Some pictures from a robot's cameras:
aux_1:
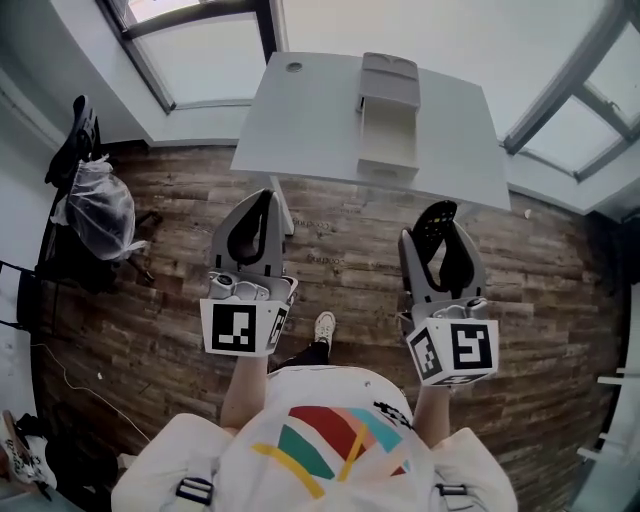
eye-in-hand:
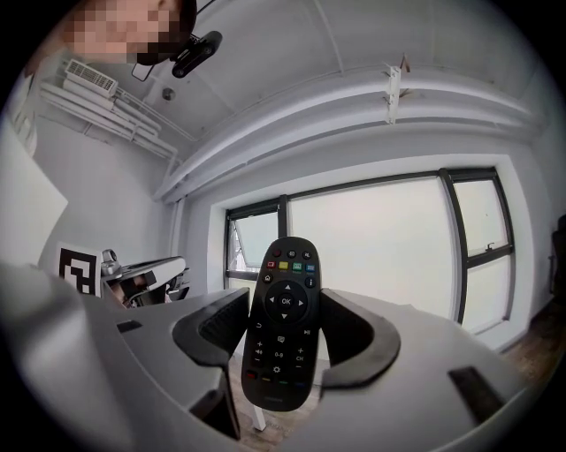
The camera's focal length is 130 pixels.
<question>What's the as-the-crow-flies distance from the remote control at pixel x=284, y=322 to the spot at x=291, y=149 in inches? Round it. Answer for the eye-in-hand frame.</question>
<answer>48</answer>
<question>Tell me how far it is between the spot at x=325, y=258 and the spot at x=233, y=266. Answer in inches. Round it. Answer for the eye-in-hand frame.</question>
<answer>48</answer>
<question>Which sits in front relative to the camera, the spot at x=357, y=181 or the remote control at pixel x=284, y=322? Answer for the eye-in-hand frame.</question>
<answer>remote control at pixel x=284, y=322</answer>
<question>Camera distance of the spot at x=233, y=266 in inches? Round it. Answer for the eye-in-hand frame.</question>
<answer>67</answer>
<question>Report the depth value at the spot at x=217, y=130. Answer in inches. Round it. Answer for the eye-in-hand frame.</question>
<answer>71</answer>
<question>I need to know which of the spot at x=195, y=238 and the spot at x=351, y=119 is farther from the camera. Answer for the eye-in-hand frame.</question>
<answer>spot at x=195, y=238</answer>
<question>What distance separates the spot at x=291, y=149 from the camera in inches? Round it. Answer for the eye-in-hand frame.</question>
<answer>42</answer>
